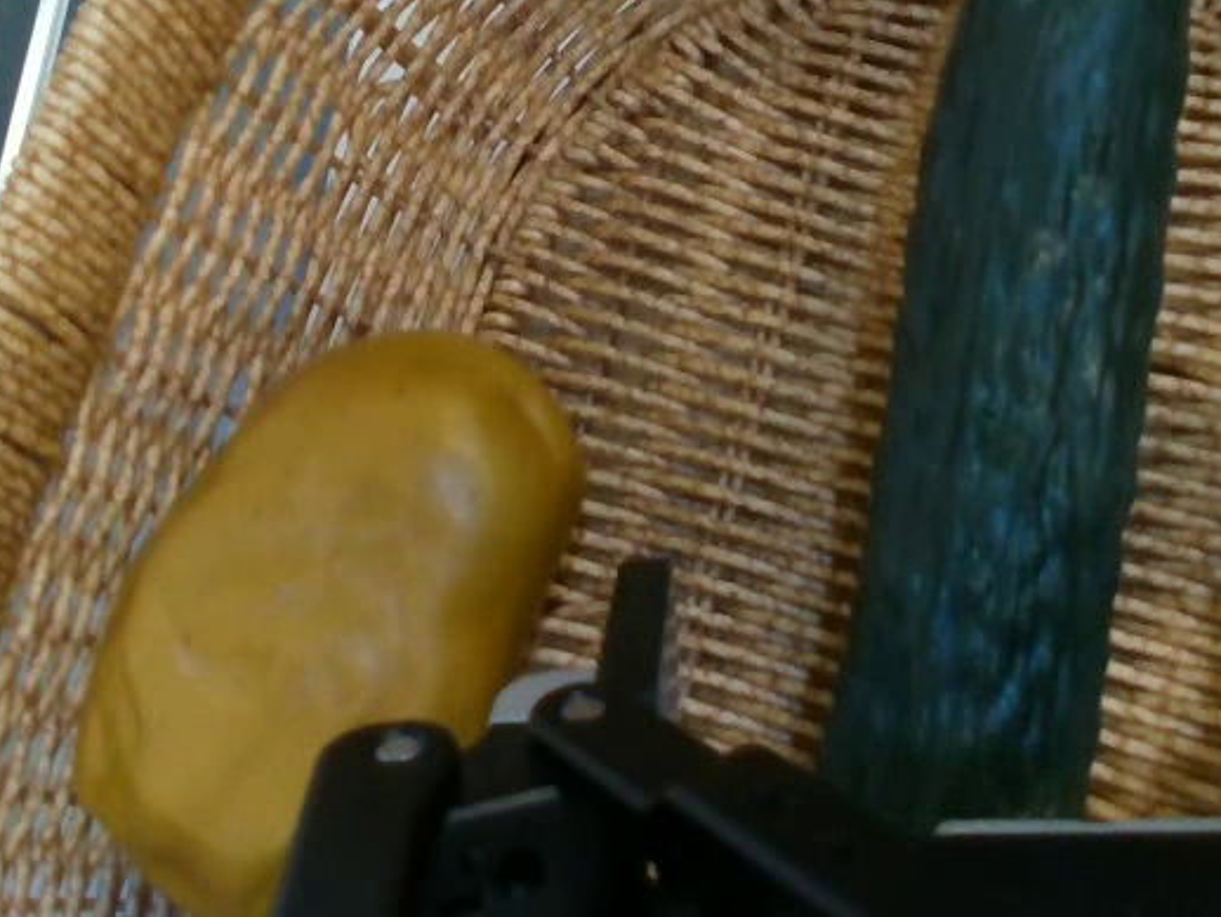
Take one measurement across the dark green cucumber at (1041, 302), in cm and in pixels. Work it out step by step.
Physical size ≈ 3.4 cm
Endpoints: (905, 279), (1154, 321)
Apparent size = √((1154 - 905)² + (321 - 279)²) = 253 px
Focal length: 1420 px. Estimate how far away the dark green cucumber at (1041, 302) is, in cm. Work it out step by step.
Distance = focal length · physical size / apparent size = 1420 · 3.4 / 253 = 19.1 cm
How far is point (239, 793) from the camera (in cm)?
19.2
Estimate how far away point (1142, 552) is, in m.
0.228
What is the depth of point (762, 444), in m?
0.245
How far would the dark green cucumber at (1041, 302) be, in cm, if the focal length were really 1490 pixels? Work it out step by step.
Distance = focal length · physical size / apparent size = 1490 · 3.4 / 253 = 20.0 cm
